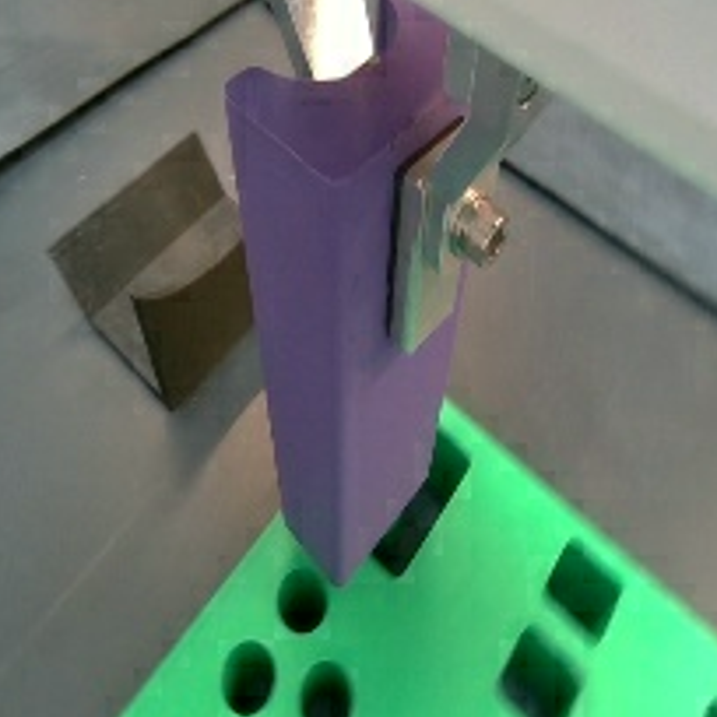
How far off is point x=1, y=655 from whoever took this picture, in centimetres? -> about 25.8 cm
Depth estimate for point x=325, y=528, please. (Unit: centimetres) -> about 20.6 cm
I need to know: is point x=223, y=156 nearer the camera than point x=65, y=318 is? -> nope
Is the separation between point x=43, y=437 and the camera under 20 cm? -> nope
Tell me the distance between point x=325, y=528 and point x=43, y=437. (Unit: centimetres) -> about 20.4 cm
